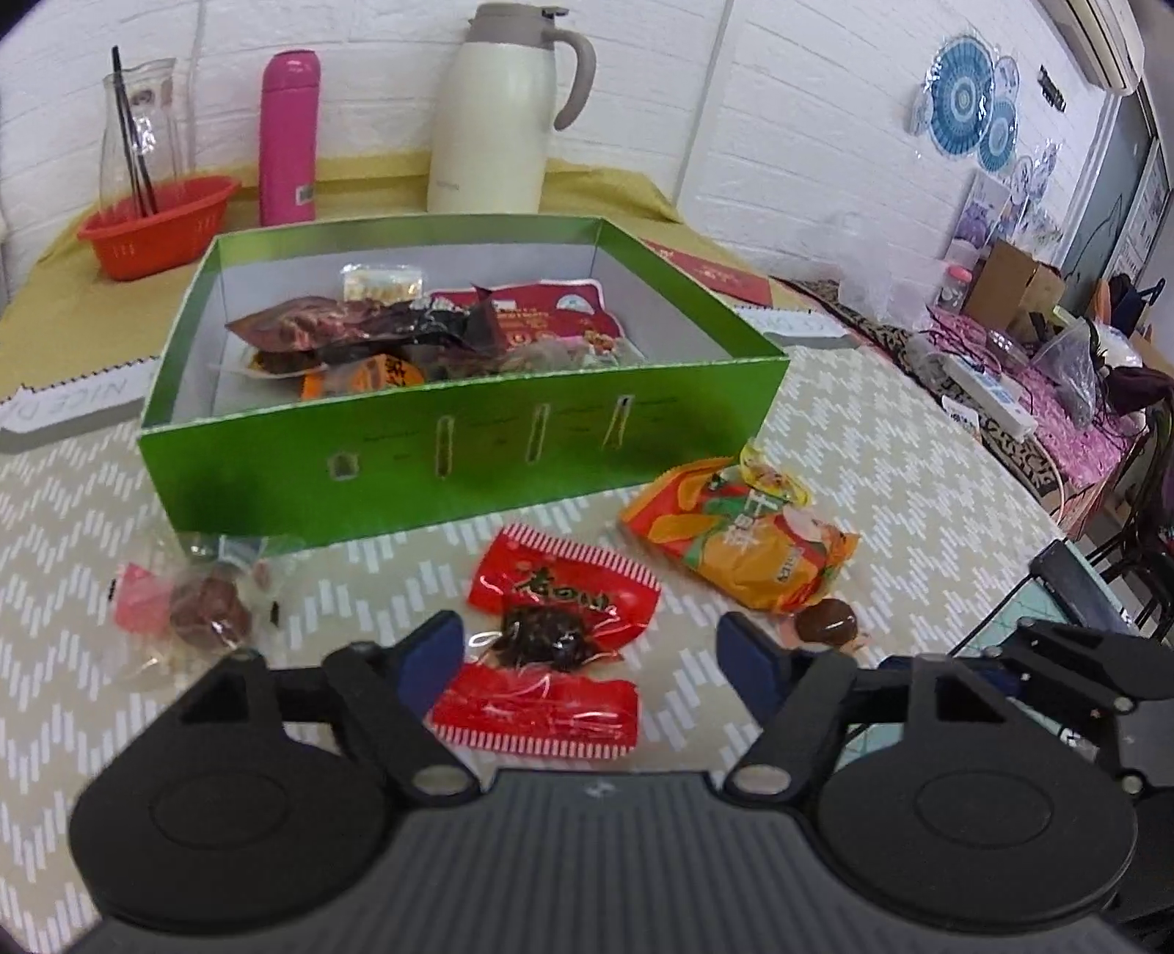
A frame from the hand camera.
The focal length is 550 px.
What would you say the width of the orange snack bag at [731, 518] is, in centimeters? 8.8
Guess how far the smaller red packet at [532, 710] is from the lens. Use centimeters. 16.0
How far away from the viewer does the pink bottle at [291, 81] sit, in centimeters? 34.6
